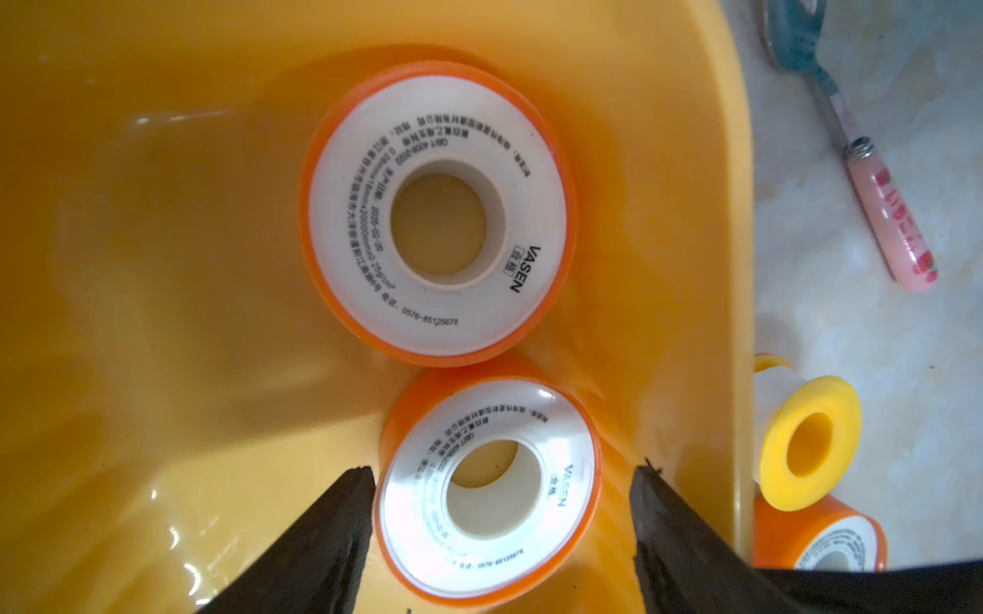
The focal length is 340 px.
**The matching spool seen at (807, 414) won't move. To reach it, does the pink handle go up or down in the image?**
down

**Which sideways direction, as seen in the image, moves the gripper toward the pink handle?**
right

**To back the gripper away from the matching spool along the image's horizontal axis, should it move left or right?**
left

